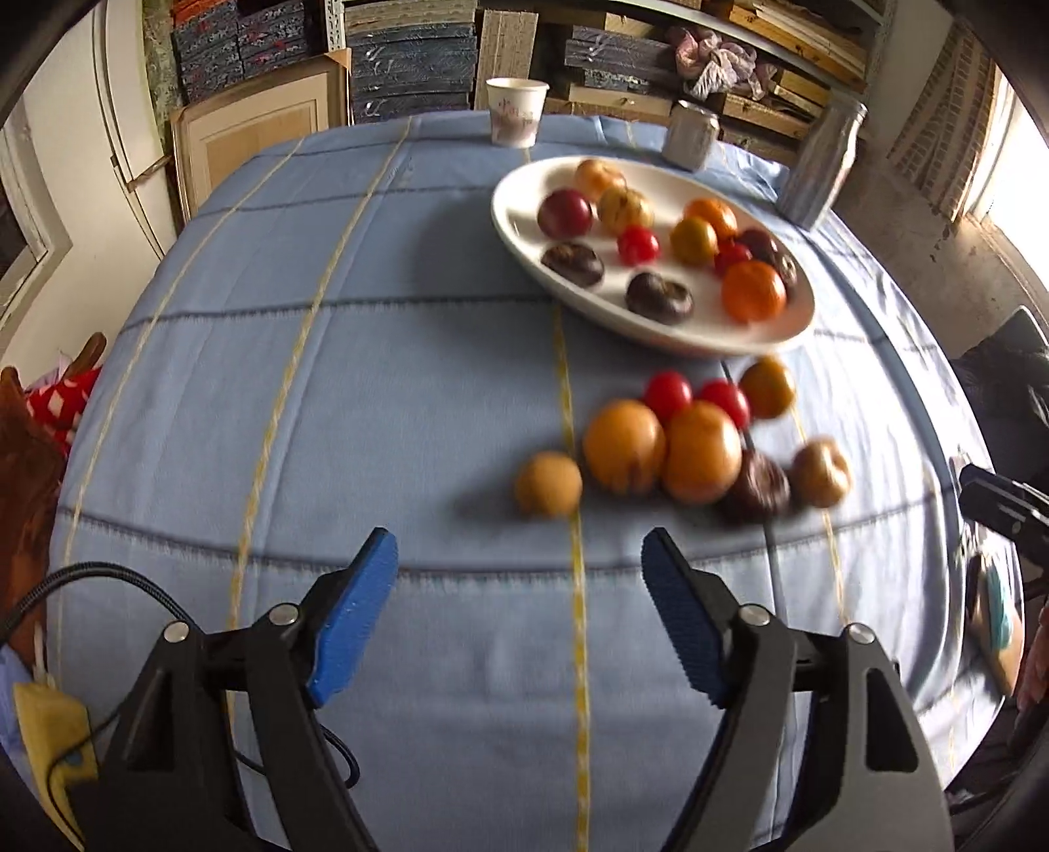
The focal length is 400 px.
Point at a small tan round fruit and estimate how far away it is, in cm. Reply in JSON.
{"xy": [548, 486], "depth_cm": 16.2}
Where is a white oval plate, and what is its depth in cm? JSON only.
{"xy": [518, 187], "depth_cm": 27.4}
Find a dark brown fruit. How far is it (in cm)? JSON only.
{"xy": [573, 261], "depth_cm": 21.8}
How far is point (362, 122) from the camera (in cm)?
94.9
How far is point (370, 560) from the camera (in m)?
0.095
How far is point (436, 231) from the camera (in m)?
0.281
